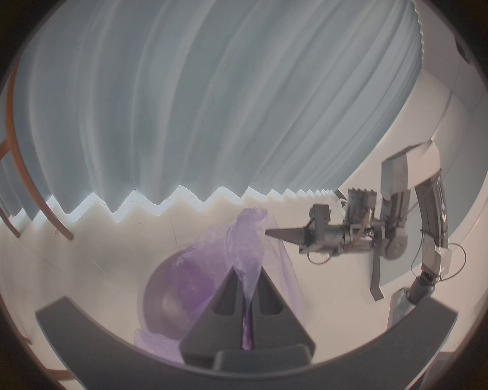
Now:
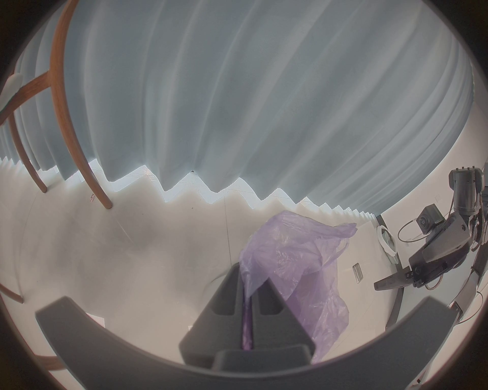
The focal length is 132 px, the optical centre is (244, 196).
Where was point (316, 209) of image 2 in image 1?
[265, 197]
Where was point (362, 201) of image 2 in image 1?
[314, 180]
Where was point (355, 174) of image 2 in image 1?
[291, 158]
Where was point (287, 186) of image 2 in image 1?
[228, 182]
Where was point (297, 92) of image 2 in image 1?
[206, 98]
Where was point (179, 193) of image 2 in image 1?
[126, 212]
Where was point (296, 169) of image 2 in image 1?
[231, 166]
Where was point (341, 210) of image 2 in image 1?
[293, 194]
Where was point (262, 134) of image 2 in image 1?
[185, 143]
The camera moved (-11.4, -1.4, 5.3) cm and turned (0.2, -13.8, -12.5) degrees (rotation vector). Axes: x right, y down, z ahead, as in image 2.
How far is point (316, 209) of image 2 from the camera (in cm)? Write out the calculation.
Same point in image 1: (265, 197)
Lens distortion: too large to triangulate
Depth ≈ 78.1 cm
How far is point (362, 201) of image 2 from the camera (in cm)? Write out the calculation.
Same point in image 1: (314, 180)
Lens distortion: too large to triangulate
Depth ≈ 89.3 cm
